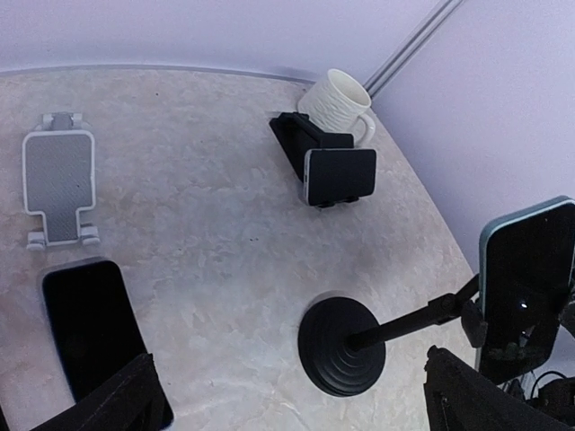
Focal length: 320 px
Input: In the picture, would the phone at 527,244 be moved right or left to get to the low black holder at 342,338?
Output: left
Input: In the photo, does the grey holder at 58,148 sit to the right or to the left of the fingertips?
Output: left
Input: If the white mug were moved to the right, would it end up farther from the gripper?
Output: yes
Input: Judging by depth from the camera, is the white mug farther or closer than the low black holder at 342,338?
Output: farther
